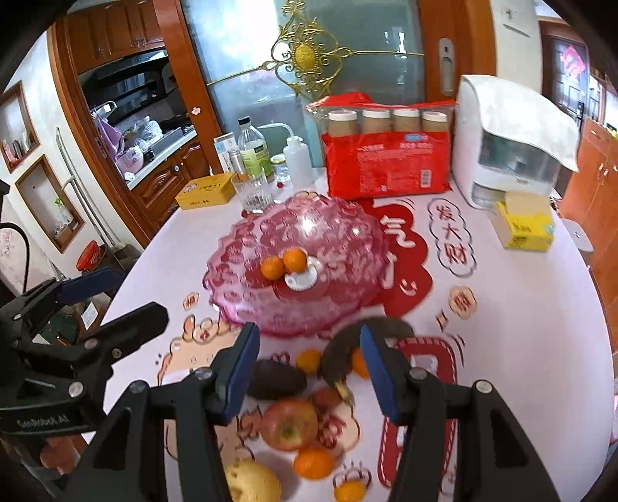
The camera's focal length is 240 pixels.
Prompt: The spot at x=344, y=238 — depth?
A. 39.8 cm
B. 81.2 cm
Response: A

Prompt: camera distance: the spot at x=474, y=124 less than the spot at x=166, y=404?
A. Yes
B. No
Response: B

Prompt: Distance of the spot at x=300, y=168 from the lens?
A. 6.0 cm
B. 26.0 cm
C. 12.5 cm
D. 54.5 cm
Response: D

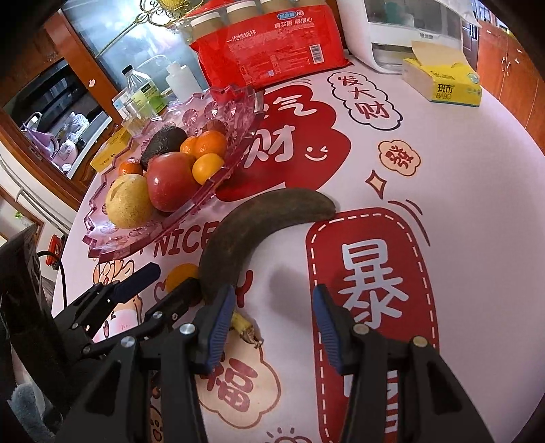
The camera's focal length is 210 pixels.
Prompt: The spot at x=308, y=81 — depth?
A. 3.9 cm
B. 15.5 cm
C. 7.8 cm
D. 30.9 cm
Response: D

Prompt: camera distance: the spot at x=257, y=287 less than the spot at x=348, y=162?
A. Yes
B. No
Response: A

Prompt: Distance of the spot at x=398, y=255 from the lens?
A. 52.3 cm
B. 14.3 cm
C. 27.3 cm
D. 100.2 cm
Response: B

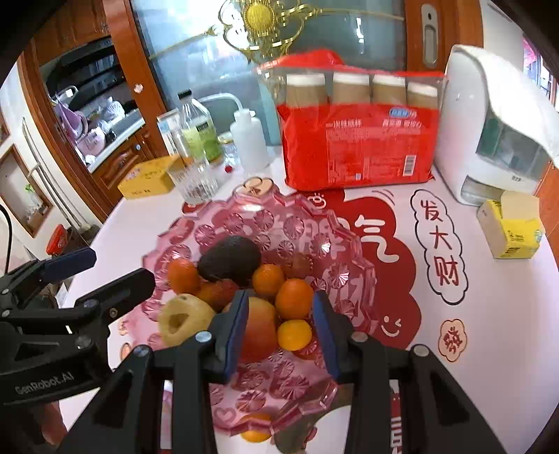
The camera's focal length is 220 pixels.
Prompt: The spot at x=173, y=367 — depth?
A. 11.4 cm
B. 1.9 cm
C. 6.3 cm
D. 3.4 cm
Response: C

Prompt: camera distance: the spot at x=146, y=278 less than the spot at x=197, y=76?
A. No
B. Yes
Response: B

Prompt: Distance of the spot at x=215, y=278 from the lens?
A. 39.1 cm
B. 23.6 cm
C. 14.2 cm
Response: B

